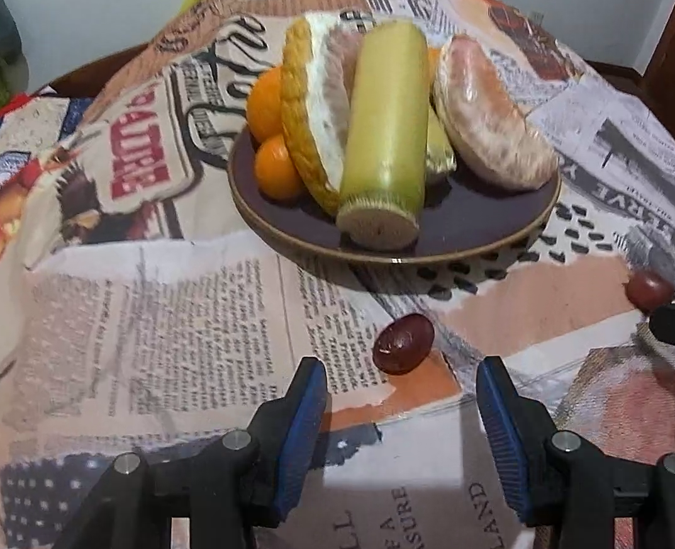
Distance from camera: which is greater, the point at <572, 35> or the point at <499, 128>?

The point at <572, 35> is farther.

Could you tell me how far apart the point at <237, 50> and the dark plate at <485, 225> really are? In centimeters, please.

They're about 29.5 cm apart.

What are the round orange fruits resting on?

A dark plate

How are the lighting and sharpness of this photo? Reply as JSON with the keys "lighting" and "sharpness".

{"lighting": "dim indoor light", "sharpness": "slightly soft"}

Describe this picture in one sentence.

A gripper with two dark fingers reaches toward a small dark red, grape-like item on a newspaper-print tablecloth, with a plate of fruit pieces behind it and another dark red item at the right edge.

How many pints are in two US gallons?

There are 16 pints in two US gallons.

